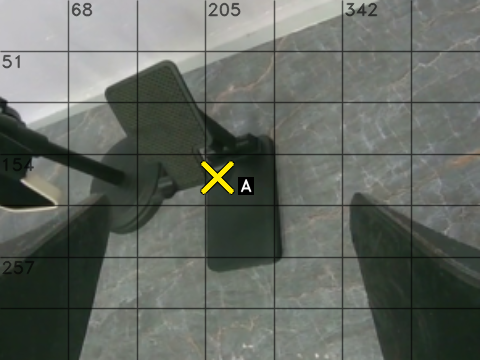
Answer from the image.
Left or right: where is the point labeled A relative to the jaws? left
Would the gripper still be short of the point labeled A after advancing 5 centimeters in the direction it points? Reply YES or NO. YES
